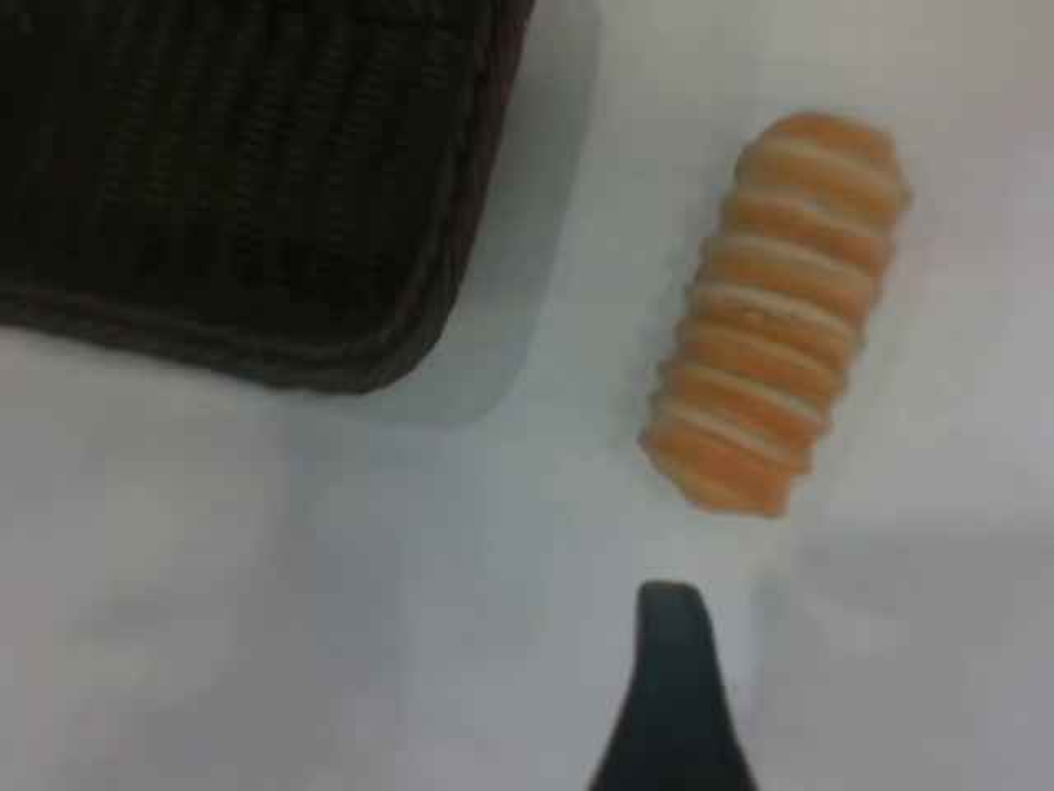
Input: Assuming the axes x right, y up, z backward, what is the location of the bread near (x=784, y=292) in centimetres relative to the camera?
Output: [9.1, 3.8, -34.2]
